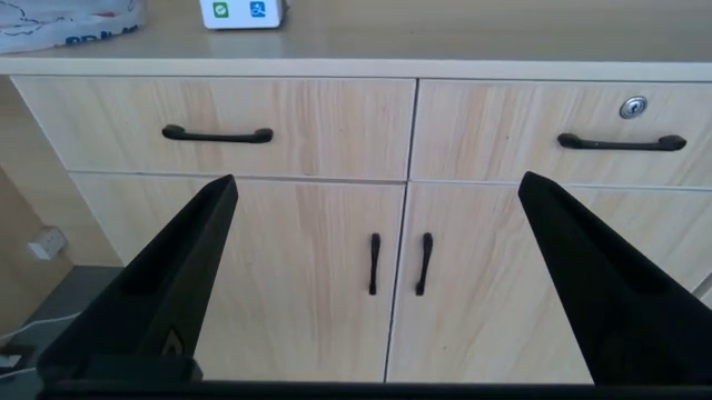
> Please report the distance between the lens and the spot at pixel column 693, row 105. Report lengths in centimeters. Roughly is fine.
34 centimeters
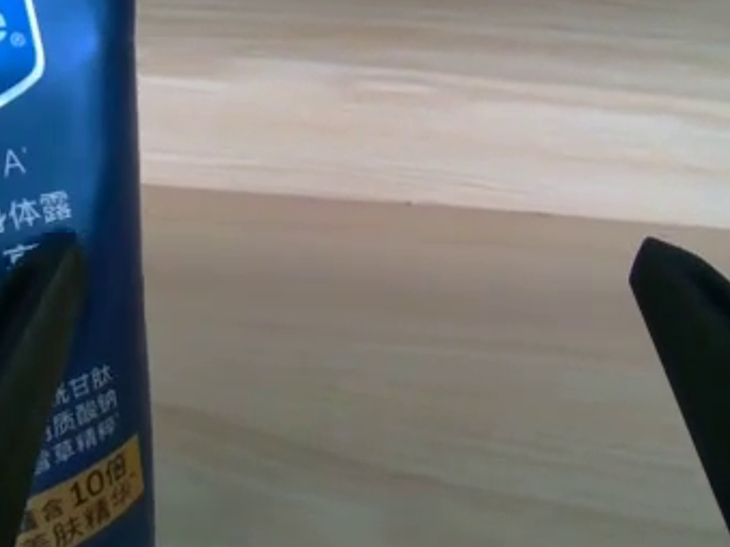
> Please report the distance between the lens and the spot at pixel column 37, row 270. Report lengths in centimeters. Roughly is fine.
10 centimeters
